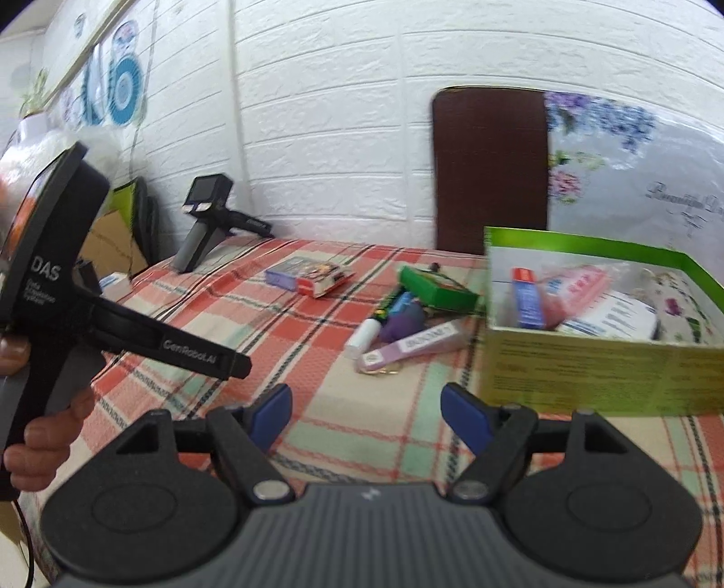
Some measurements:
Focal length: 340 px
Prompt: Give the depth of pixel (x=471, y=97) relative to the camera. In millimeters, please. Tell me briefly.
Response: Somewhere near 378 mm.

Prompt: Which is farther out, pixel (x=442, y=79) or the green box at (x=602, y=362)? Answer in a sentence.
Response: The farther one is pixel (x=442, y=79).

Prompt: which one closer to camera, pixel (x=383, y=173) or pixel (x=193, y=313)? Answer in a sentence.
Response: Pixel (x=193, y=313) is nearer the lens.

